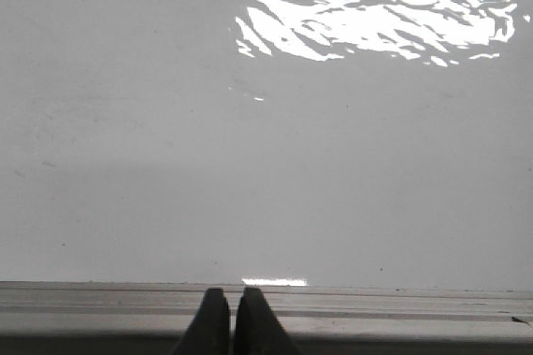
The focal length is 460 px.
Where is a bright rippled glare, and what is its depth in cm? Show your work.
Position in the image: (413, 24)
Edges: (236, 21), (514, 27)
Size in the image = √((514 - 236)² + (27 - 21)²) = 278 px
Real size ≈ 11.6 cm
Depth = focal length × real size / size in the image = 460 × 11.6 / 278 = 19.2 cm
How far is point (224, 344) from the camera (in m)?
0.09
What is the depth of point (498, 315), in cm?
17.4
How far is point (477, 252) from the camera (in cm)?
17.8
